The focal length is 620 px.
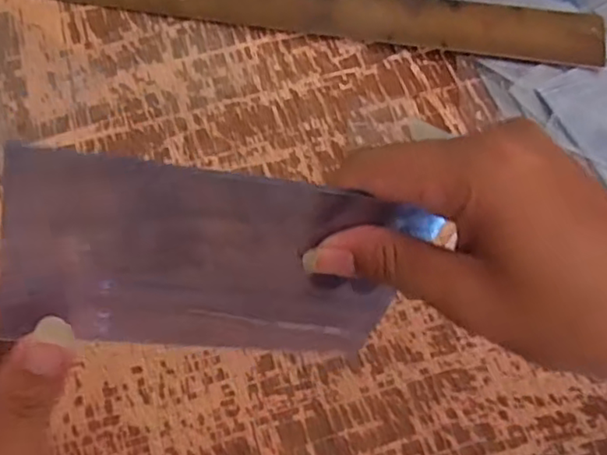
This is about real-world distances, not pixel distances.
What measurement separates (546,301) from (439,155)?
60mm

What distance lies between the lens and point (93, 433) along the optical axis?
342 mm

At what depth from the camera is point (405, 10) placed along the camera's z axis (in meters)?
0.46

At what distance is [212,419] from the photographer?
346mm

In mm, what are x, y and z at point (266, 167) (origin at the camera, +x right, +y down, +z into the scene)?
(-25, -40, 414)

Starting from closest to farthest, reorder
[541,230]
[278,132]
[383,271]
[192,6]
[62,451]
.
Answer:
[541,230] < [383,271] < [62,451] < [278,132] < [192,6]

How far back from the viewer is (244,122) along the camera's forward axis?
429 mm

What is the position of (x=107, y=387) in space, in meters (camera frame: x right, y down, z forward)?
(-0.113, 0.092, 0.352)

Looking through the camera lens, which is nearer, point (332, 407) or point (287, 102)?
point (332, 407)

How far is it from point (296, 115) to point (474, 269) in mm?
240

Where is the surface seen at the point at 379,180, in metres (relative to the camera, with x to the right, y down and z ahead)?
(0.028, -0.018, 0.229)

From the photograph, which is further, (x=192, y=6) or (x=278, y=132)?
(x=192, y=6)

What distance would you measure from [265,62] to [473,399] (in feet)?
0.89

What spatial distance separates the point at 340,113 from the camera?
0.43m

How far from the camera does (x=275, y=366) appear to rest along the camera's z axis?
14.13 inches

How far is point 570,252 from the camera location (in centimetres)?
20.5

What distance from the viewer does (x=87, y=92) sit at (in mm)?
439

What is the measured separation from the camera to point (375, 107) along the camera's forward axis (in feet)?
1.43

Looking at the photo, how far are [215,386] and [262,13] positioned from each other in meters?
0.28

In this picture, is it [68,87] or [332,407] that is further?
[68,87]

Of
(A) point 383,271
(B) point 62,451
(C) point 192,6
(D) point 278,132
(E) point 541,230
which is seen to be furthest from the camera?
(C) point 192,6

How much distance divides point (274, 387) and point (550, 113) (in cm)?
26.0

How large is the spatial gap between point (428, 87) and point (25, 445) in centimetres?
33.9
